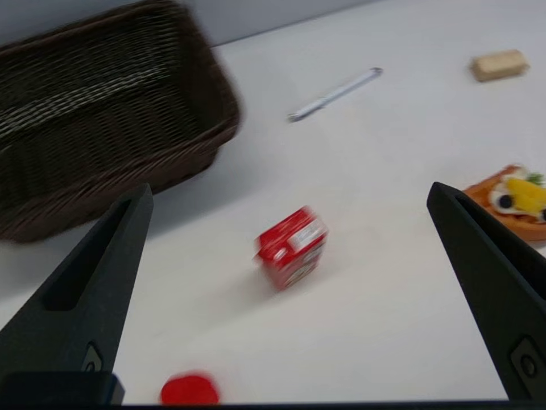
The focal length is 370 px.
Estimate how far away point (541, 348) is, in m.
0.07
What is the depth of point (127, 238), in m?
0.10
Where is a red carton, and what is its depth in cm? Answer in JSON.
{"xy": [291, 242], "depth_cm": 29.0}
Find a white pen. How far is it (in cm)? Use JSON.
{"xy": [374, 72], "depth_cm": 48.2}
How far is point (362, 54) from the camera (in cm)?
49.6
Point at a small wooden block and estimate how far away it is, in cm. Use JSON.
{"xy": [503, 64], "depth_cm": 45.8}
